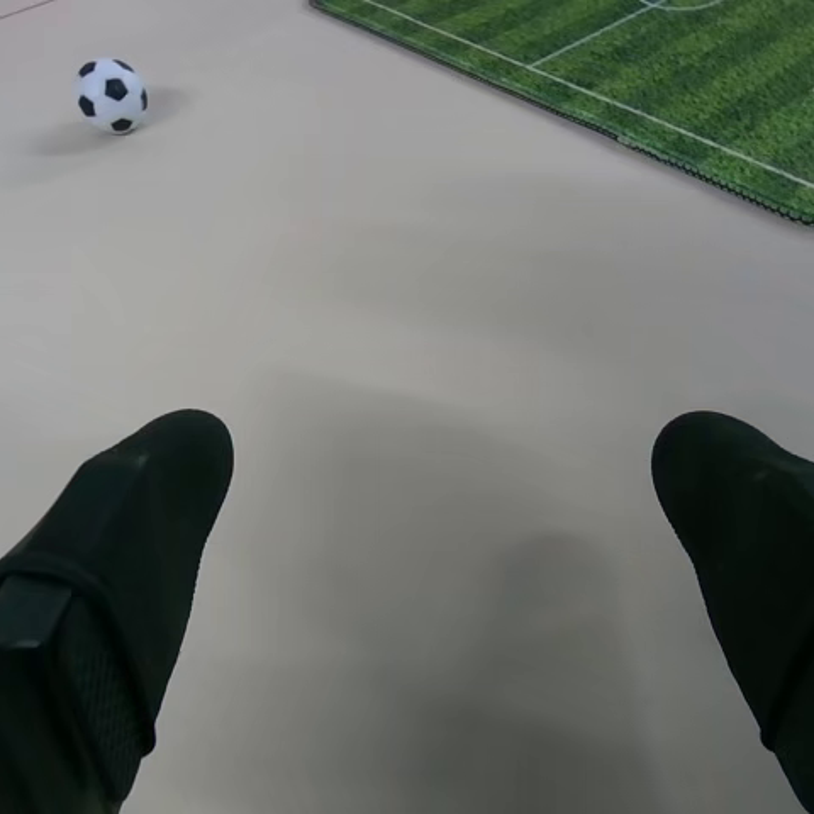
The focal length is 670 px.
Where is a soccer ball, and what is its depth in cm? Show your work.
Pixel: (112, 97)
Opposite edges: (112, 60), (112, 133)
Size in the image = 133 − 60 = 73 px
Real size ≈ 2.6 cm
Depth = focal length × real size / size in the image = 670 × 2.6 / 73 = 23.9 cm
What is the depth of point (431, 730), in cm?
9.8
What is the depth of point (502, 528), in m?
0.118
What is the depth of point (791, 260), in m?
0.154
